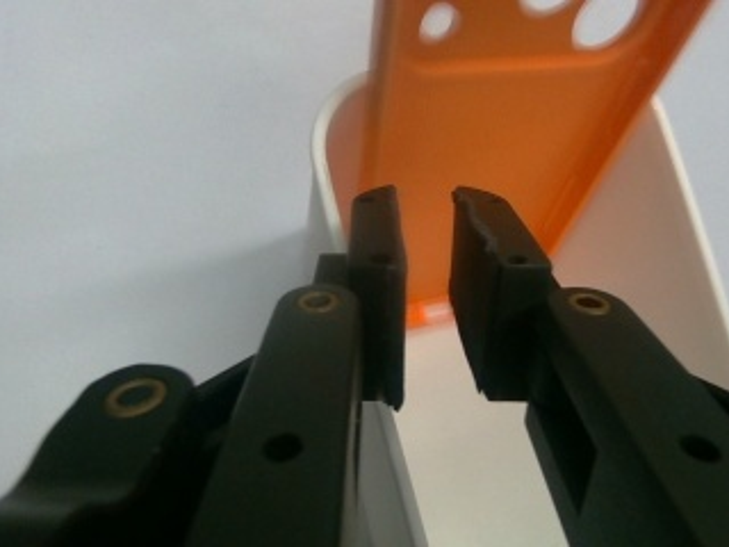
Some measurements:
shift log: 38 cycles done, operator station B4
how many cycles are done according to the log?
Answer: 38 cycles
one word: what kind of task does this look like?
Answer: Handling
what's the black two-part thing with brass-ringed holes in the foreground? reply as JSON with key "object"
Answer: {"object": "gripper"}
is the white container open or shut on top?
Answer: open
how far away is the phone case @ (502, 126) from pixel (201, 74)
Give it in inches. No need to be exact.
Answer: 5 inches
